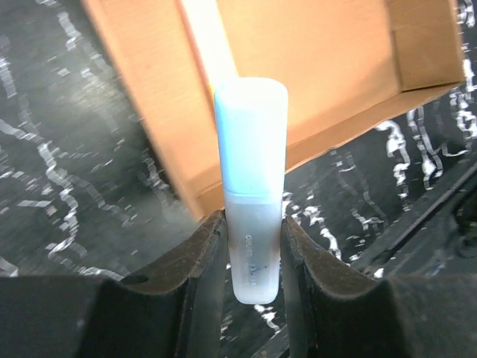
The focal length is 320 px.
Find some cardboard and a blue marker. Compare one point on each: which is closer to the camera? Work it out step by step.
Cardboard: at (362, 56), depth ≈ 30.6 cm
Blue marker: at (250, 98), depth ≈ 10.0 cm
Comparison: 10.0 < 30.6
Answer: blue marker
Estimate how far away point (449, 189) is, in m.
0.390
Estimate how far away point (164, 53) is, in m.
0.241
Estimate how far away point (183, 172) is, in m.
0.262
